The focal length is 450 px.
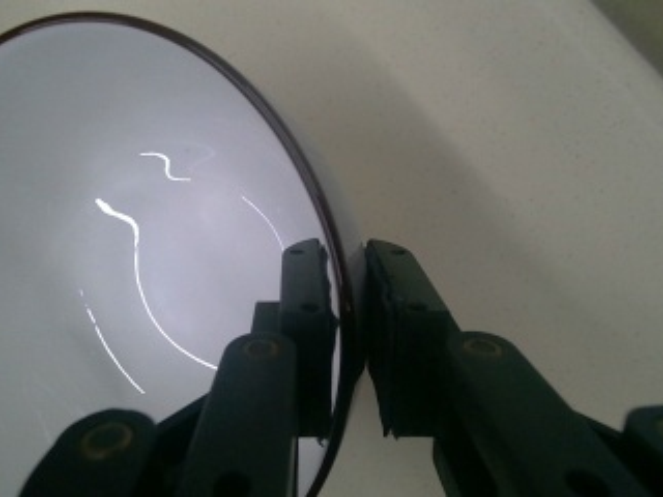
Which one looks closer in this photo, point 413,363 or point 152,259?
point 413,363

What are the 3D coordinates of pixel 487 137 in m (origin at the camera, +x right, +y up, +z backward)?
(0.043, 0.031, -0.128)

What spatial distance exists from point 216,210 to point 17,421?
3.51 inches

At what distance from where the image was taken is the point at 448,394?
0.225ft

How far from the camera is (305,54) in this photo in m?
0.137

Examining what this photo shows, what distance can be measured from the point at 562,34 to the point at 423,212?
0.058 metres

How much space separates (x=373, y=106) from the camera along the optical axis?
0.441 ft

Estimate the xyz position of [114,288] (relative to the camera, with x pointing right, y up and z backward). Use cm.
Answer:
(-6.5, -1.2, -13.1)

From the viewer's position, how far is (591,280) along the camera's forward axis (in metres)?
0.126

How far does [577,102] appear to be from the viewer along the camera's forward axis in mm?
123

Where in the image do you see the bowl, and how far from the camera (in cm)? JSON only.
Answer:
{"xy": [73, 257], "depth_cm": 12.1}

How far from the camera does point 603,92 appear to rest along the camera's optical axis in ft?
0.397

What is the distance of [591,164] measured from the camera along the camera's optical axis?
0.123m

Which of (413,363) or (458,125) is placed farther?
(458,125)

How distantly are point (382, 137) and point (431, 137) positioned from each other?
0.014 m

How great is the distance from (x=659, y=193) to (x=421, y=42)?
0.244ft

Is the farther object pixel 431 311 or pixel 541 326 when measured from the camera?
pixel 541 326

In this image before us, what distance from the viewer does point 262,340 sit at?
0.070 m
